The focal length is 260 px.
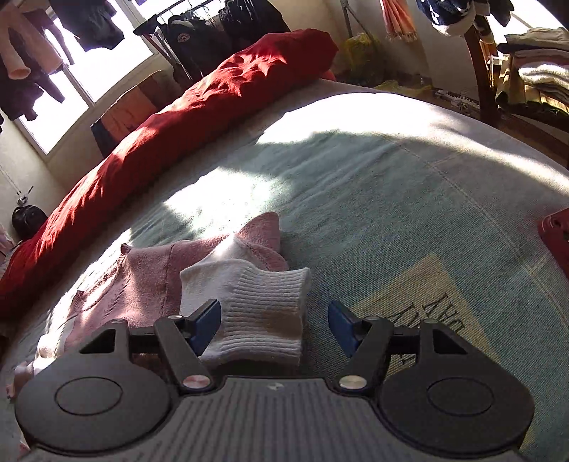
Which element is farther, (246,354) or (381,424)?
(246,354)

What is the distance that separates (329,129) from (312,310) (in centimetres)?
30.3

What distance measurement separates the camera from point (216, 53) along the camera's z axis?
1154 millimetres

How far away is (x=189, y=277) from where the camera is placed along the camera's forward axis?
0.194m

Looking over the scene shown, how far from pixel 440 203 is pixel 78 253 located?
0.912 metres

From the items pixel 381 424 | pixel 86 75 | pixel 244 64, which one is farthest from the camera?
pixel 86 75

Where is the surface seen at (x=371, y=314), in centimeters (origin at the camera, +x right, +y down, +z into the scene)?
(6.5, 4.8, 17.0)

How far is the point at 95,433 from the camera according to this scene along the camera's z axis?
0.110 feet

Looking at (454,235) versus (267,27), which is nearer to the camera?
(454,235)

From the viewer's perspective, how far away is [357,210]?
0.241m

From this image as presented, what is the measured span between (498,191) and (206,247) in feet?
0.998

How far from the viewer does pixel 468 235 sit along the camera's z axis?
0.167m

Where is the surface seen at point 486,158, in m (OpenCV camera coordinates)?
(0.229, -0.094, 0.209)

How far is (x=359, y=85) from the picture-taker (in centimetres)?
177.8

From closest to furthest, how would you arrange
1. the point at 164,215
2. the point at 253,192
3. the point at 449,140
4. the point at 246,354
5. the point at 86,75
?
the point at 246,354, the point at 449,140, the point at 253,192, the point at 164,215, the point at 86,75

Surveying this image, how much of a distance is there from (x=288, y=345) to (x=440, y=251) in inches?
5.23

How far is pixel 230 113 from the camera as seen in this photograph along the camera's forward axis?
60.3cm

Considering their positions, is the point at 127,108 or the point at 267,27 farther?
the point at 127,108

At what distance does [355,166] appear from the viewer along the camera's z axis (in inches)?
11.20

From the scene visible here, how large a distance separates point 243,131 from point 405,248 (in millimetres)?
501

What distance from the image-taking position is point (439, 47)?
945mm

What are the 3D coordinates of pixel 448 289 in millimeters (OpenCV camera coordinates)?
(118, 31, 152)

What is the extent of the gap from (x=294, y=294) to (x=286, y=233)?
12.5 cm
